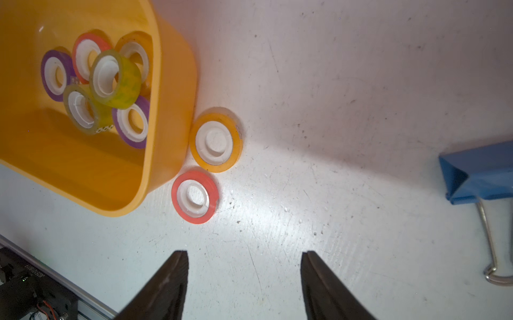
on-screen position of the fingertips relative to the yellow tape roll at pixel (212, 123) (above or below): below
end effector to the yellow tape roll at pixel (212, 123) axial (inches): 4.1
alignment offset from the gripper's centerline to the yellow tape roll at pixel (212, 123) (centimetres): left 3.7 / up 4.0
